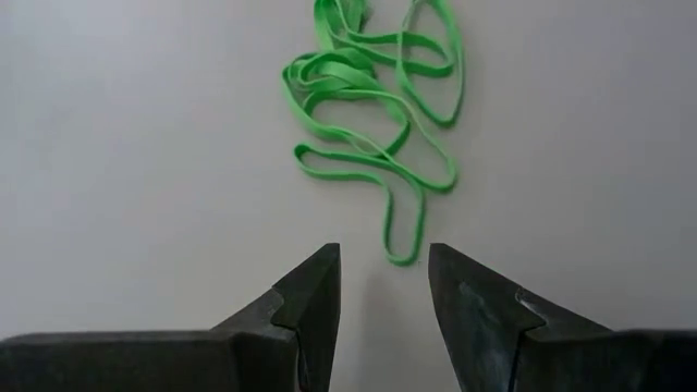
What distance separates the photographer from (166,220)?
0.522 ft

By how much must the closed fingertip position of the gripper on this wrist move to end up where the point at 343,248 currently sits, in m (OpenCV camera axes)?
(-0.013, 0.000, 0.030)

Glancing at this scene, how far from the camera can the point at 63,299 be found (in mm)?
154

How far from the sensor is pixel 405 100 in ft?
0.517

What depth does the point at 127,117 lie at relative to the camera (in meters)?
0.187

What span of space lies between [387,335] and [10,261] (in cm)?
18.0

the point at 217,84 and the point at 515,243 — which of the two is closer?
the point at 515,243

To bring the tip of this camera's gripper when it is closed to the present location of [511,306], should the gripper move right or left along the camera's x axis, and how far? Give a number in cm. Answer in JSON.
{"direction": "right", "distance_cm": 2.0}

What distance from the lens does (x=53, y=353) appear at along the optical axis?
3.6 centimetres

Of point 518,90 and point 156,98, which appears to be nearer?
point 518,90

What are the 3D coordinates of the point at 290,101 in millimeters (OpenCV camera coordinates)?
(-29, -45, 164)

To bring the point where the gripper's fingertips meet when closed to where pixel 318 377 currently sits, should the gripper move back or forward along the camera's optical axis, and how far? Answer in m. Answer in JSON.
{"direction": "back", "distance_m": 0.035}

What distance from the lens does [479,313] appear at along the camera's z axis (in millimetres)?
72

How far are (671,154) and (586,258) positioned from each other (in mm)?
53

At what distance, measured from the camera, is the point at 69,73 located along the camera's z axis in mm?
207

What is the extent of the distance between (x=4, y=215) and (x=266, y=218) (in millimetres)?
141

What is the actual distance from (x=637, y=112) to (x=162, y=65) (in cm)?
23.0

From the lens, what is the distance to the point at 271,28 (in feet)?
0.625

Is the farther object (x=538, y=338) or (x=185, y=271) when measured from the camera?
(x=185, y=271)

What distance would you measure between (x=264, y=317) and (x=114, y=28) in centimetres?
23.7

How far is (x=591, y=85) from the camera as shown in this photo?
146 mm

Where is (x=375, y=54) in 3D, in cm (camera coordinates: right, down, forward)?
(1.1, -6.8, 16.6)

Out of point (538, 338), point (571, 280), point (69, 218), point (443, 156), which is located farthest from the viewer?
point (69, 218)

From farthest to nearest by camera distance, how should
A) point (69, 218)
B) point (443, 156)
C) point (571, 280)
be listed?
point (69, 218) > point (443, 156) > point (571, 280)

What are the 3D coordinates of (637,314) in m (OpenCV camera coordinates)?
(0.094, 0.037, 0.114)

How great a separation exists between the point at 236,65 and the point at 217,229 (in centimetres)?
9.0

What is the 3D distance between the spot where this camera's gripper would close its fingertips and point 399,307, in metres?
0.028
